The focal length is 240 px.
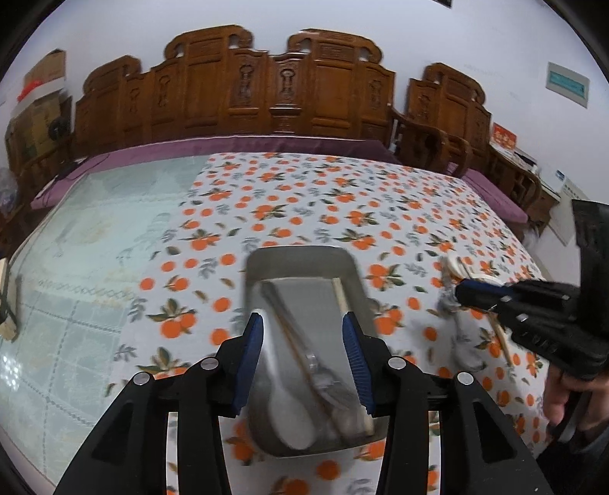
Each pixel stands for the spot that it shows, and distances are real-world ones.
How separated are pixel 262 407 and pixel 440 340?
0.732 feet

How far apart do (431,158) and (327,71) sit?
0.733m

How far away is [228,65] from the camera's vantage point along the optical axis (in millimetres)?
940

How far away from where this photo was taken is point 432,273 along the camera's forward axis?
33.1 cm

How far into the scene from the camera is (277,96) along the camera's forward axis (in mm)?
1056

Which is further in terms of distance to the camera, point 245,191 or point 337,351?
point 245,191

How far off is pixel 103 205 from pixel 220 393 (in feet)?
1.911

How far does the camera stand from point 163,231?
350 millimetres

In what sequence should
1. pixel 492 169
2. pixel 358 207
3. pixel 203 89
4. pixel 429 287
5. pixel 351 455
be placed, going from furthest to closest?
pixel 492 169 → pixel 203 89 → pixel 358 207 → pixel 429 287 → pixel 351 455

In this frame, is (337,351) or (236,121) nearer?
(337,351)

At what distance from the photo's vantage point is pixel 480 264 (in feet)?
1.190

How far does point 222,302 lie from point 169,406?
209 millimetres

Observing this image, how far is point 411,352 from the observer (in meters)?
0.233

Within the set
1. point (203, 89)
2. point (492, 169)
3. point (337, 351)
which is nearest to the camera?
point (337, 351)

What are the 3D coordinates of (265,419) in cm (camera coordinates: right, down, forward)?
(-3.5, 15.4, 16.9)

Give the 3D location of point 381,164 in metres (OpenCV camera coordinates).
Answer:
(0.230, -0.252, 0.652)

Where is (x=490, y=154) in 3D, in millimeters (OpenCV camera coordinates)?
(1284, -669, 1163)

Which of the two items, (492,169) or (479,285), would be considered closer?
(479,285)

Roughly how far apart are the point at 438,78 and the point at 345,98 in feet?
2.159

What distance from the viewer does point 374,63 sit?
976mm

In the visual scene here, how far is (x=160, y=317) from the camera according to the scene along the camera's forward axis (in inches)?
9.23

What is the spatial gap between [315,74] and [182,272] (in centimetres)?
121.8

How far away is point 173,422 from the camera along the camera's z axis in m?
0.150
